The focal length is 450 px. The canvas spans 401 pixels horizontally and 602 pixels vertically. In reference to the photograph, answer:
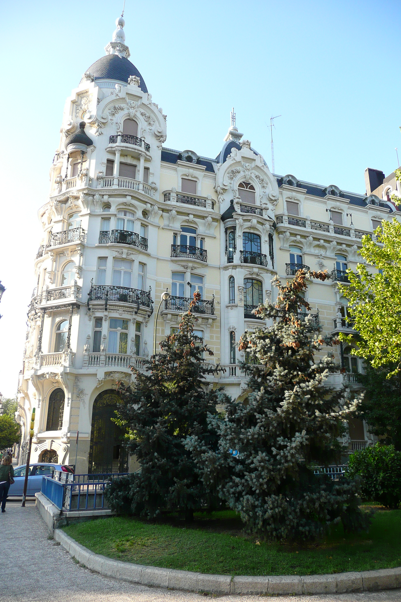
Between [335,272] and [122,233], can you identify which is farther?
[335,272]

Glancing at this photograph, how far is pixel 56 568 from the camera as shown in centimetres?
861

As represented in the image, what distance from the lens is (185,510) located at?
40.4ft

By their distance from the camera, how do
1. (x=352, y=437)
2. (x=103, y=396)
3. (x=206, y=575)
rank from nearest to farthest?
(x=206, y=575), (x=103, y=396), (x=352, y=437)

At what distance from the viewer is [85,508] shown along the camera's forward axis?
477 inches

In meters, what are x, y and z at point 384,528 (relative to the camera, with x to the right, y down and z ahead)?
(4.44, 5.49, 10.80)

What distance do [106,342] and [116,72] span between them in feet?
64.7

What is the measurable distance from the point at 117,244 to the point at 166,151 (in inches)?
408

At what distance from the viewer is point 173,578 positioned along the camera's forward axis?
7.61 meters

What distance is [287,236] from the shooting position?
108ft

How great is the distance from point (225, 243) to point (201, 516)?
20.1 metres

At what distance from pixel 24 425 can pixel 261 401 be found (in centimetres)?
2225

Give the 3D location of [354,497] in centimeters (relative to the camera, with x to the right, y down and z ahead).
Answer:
(342, 435, 991)

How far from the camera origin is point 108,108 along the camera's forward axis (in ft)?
97.5

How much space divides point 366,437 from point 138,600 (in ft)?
87.6

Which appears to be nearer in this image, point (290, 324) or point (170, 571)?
point (170, 571)

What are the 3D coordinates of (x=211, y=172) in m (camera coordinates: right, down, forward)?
(0.82, -9.34, 32.50)

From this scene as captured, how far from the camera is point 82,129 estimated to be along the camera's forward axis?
2936 centimetres

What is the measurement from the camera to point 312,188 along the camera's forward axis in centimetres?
3766

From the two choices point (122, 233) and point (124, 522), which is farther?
point (122, 233)

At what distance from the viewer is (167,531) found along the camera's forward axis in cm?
1046

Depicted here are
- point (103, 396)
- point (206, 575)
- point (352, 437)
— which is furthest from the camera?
point (352, 437)

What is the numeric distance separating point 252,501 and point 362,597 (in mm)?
2744
